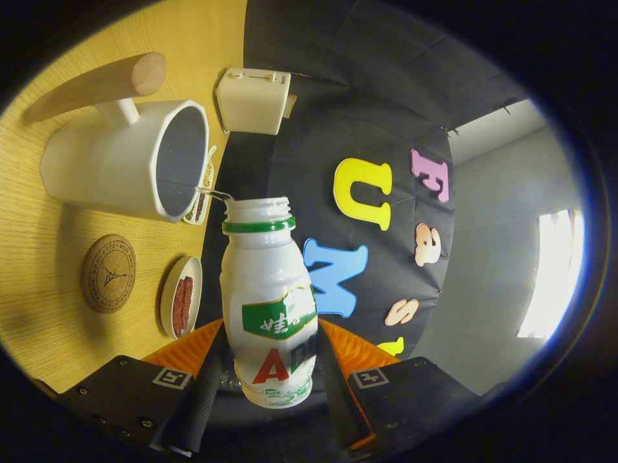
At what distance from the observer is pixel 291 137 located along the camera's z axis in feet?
2.27

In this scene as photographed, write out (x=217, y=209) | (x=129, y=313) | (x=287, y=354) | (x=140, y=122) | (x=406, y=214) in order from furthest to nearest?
(x=406, y=214)
(x=217, y=209)
(x=129, y=313)
(x=287, y=354)
(x=140, y=122)

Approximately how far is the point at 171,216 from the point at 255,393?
0.486ft

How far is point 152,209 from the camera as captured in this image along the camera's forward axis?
88 millimetres

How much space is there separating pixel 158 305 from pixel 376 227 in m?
0.75

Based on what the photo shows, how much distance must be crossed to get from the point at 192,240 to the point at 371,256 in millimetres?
627

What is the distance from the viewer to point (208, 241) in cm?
63.2

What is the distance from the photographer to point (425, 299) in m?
0.89

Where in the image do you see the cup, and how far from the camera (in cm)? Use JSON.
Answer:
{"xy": [127, 160], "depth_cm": 6.8}

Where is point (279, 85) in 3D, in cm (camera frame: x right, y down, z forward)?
(-4.2, -34.1, 32.7)

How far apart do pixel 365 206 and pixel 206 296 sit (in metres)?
0.69

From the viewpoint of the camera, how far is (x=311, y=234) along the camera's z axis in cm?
72.6

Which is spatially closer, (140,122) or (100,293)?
(140,122)

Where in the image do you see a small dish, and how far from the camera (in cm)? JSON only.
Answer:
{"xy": [181, 297], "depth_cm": 30.8}

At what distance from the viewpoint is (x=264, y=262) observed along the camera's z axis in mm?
97

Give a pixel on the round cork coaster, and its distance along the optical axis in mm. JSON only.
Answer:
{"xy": [109, 273], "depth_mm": 129}

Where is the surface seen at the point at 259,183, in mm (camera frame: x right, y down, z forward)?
(-160, -185, 674)

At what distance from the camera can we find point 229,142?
63.9cm

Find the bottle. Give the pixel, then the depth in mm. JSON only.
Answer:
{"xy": [269, 302], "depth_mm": 94}

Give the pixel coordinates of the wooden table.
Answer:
[18,257]

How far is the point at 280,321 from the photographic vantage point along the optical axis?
0.313 feet

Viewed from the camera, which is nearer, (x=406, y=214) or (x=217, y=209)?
(x=217, y=209)
